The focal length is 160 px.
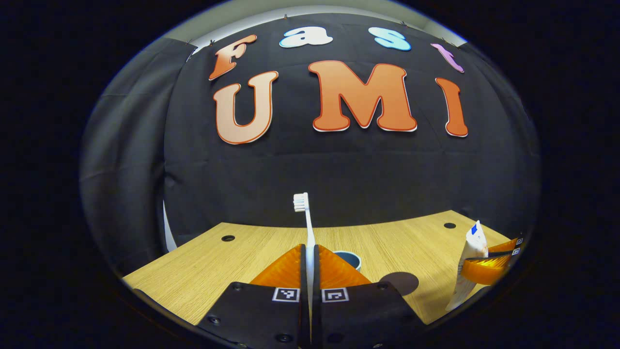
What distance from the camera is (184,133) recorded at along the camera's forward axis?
52.1cm

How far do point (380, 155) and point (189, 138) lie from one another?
80.1cm

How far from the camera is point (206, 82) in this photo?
471 millimetres

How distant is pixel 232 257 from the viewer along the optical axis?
15.49 inches

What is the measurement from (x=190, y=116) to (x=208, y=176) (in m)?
0.340

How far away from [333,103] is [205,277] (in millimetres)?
723

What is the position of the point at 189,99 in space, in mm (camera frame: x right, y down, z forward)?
(-569, -429, 478)

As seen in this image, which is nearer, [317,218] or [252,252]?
[252,252]

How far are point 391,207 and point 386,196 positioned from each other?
58 millimetres

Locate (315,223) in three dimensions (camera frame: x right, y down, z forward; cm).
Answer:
(2.5, 19.6, 57.9)

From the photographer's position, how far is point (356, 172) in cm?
51.1

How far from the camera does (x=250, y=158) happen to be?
1.773 ft

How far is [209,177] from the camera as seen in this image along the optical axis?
0.583 metres

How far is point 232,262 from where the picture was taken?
365 millimetres

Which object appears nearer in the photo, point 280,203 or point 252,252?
point 252,252

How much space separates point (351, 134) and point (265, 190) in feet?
1.263

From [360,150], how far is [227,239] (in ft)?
2.020

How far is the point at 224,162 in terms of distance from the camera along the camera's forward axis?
56.0 cm

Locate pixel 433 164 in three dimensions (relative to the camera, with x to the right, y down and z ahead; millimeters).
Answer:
(488, -63, 461)

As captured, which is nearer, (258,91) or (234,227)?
(258,91)

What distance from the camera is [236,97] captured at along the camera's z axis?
1.595 feet
